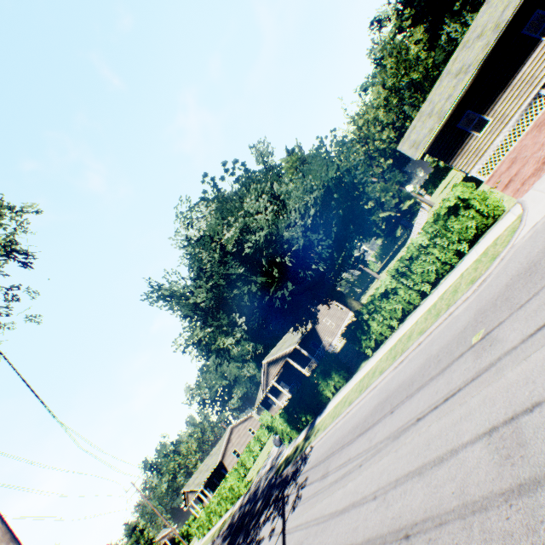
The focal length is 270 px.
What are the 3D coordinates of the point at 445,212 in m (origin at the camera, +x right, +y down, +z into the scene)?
(7.44, -2.58, 11.70)

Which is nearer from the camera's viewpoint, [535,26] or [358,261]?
[358,261]

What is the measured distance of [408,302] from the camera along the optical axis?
45.5 ft

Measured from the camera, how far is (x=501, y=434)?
14.5 feet

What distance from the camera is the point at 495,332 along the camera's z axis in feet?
20.9

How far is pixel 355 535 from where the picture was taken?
6.29 meters

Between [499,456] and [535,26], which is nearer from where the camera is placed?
[499,456]

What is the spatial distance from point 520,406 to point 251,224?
37.2ft

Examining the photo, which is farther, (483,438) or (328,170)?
(328,170)

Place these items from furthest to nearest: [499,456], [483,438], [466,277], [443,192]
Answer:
1. [443,192]
2. [466,277]
3. [483,438]
4. [499,456]

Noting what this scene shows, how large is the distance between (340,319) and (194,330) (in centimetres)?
2714

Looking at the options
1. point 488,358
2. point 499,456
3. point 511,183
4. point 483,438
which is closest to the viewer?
point 499,456

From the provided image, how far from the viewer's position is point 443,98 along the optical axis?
61.0 feet

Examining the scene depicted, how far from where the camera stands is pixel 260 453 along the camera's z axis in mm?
40875

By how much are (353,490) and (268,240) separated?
9.73 m

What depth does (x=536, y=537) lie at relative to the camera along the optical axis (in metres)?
3.13

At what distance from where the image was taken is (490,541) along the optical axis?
3.56m

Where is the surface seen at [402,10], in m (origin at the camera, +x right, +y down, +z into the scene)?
(26.17, -52.76, 54.91)

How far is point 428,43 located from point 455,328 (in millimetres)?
70293

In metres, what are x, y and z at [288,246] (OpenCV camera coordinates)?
(0.73, -1.21, 12.69)

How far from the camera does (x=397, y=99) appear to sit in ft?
177

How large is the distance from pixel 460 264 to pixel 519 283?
5146 mm

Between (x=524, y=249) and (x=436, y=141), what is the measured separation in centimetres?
1459
